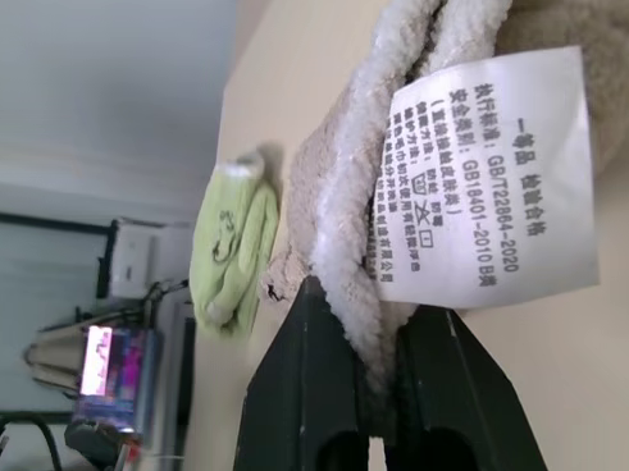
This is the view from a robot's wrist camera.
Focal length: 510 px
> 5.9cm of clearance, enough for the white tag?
Yes
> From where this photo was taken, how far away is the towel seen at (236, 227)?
44.1cm
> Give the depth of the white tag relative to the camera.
6.0cm
